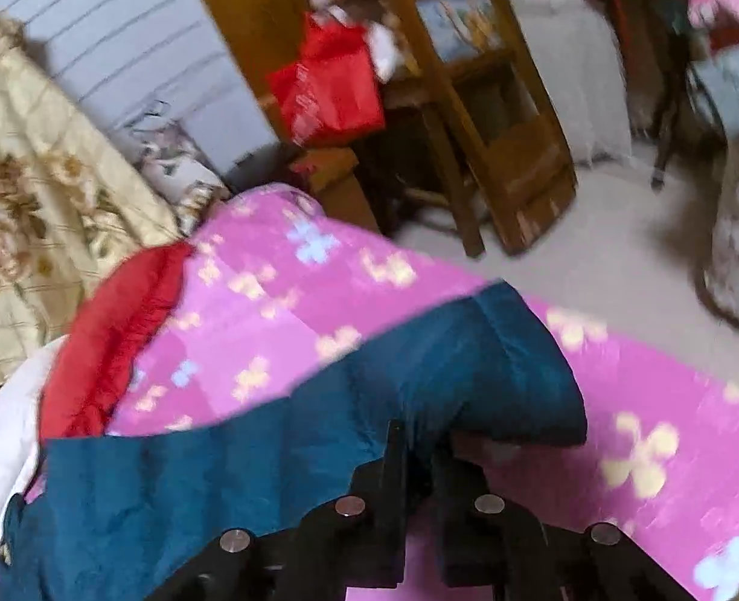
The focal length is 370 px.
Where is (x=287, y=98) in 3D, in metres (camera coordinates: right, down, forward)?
(-0.239, -0.565, 0.917)

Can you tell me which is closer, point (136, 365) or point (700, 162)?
point (136, 365)

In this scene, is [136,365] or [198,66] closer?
[136,365]

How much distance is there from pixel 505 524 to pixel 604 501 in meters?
0.113

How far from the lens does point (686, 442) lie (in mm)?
124

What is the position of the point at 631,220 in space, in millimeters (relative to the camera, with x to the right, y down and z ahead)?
(765, -260, 888)

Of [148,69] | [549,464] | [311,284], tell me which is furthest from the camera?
[148,69]

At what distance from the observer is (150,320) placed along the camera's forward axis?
476 millimetres

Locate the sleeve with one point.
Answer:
(357, 410)

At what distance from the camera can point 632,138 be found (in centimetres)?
112.3

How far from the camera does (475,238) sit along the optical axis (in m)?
0.990

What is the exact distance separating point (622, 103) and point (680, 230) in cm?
49.8

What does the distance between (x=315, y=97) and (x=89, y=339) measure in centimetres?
70.1

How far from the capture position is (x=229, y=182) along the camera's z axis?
86.2cm

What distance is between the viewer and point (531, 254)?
954 millimetres

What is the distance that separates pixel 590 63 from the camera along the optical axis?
88.9cm

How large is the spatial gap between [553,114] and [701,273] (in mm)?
622

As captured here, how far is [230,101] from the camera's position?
928mm
